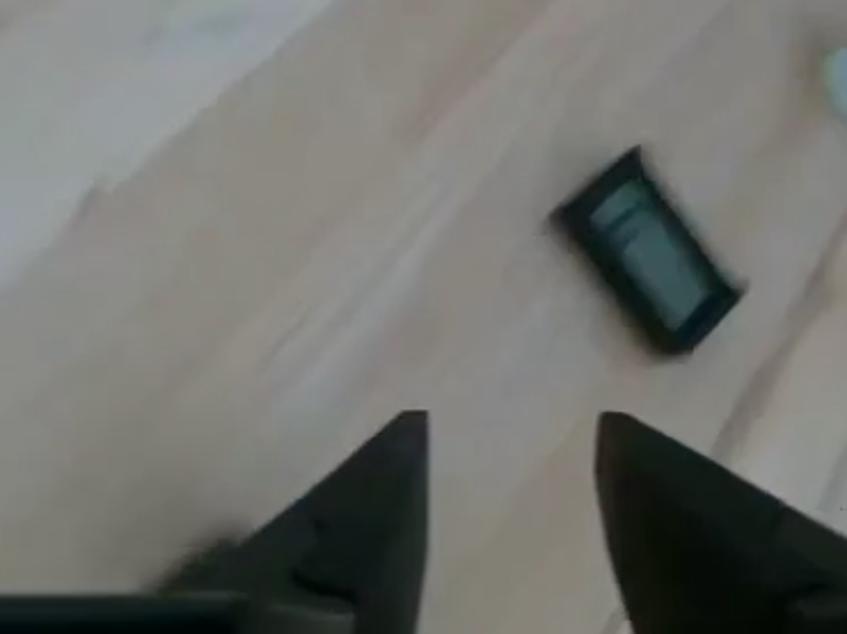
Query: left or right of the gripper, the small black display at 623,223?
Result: Right.
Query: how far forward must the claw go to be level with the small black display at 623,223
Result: 12.9 cm.
